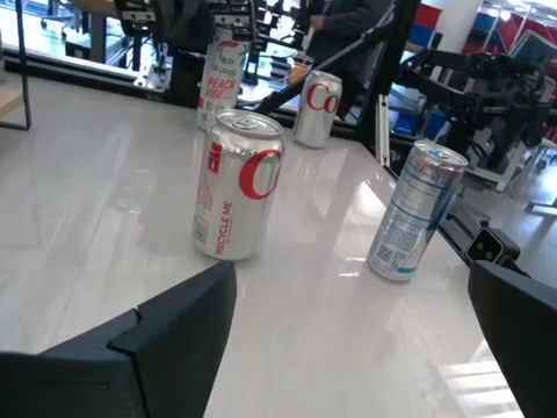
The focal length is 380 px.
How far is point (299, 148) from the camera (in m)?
0.69
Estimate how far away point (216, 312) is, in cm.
9.0
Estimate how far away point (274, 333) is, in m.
0.29
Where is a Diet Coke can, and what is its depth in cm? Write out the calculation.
Position in the image: (238, 185)
Endpoints: (199, 179), (274, 193)
Size in pixels = √((274 - 199)² + (193 - 179)²) = 76 px
Actual size ≈ 6.2 cm
Depth = focal length × actual size / size in pixels = 380 × 6.2 / 76 = 31.0 cm
